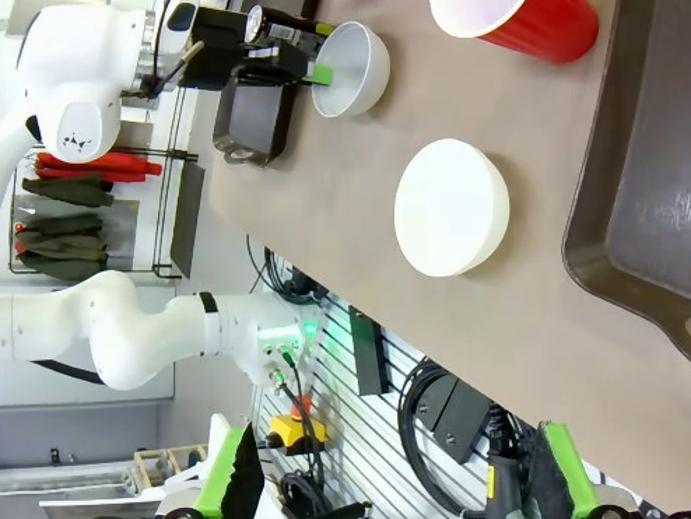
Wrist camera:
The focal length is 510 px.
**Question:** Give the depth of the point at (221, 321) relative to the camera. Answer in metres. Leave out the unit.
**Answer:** 0.888

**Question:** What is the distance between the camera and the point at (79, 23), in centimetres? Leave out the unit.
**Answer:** 41.1

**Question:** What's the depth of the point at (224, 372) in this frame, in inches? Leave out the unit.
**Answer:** 112.2

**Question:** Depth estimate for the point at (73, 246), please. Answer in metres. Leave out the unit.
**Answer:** 3.263

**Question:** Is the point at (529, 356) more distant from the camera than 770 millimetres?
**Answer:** no

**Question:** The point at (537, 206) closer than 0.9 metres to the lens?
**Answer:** yes

